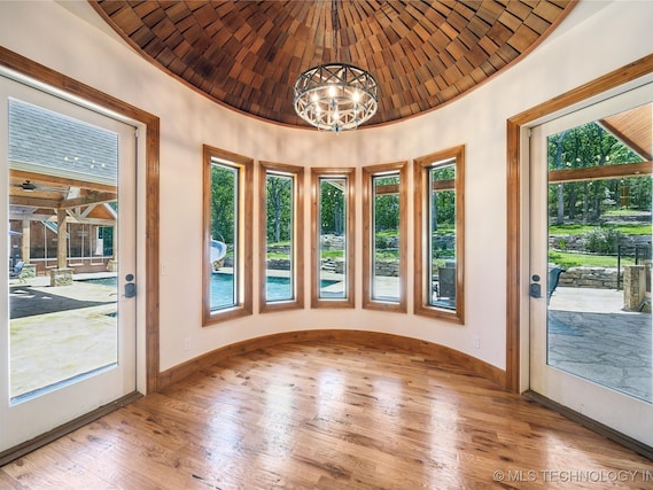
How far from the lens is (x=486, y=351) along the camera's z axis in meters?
2.95

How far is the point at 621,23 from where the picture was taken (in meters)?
1.92

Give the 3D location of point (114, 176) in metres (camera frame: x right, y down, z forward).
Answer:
(-1.79, -0.58, 2.57)

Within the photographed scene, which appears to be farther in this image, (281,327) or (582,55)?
(281,327)

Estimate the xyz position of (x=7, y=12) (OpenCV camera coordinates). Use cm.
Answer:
(-195, -143, 188)

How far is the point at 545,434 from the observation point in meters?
2.08

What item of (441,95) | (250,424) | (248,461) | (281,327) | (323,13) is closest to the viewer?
(248,461)

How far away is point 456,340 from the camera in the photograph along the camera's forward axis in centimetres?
330

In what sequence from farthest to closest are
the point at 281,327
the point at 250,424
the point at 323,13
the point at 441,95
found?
1. the point at 281,327
2. the point at 441,95
3. the point at 323,13
4. the point at 250,424

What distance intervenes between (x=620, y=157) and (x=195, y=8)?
11.6 ft

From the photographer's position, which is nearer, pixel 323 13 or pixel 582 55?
pixel 582 55

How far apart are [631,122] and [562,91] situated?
524mm

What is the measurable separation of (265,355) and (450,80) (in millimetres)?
3789

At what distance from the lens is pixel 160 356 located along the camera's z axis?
280 centimetres

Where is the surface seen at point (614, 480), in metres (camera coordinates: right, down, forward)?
(1.68, 1.37, 1.67)

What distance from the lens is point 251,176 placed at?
149 inches

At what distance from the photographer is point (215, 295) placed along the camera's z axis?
3570 millimetres

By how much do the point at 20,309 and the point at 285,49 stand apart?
10.7ft

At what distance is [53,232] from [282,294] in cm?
253

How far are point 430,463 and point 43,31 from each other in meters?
3.78

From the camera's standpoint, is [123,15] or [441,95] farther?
[441,95]

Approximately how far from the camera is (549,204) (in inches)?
99.3

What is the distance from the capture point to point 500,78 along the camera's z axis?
279cm
